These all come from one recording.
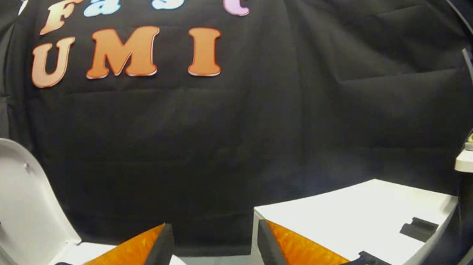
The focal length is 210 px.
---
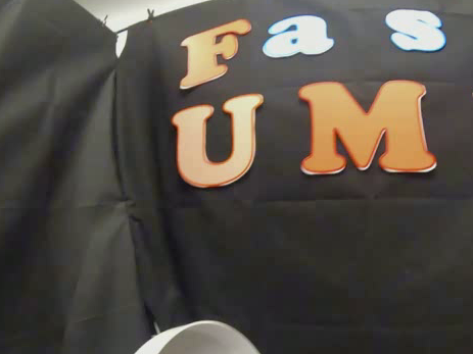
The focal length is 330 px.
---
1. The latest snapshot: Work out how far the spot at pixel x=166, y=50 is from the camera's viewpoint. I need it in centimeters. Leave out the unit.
150.0
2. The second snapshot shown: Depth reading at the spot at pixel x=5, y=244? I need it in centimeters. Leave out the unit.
85.4
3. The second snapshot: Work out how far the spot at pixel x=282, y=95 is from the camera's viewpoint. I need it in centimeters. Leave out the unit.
116.7
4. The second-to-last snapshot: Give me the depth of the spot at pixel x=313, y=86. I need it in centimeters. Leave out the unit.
113.7
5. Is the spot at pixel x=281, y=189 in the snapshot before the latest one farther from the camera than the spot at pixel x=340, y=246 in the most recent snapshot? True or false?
true
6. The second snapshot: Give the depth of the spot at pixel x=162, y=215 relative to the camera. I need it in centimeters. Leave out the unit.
127.4
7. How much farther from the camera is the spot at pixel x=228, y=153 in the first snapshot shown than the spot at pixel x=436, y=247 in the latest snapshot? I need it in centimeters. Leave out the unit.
33.1
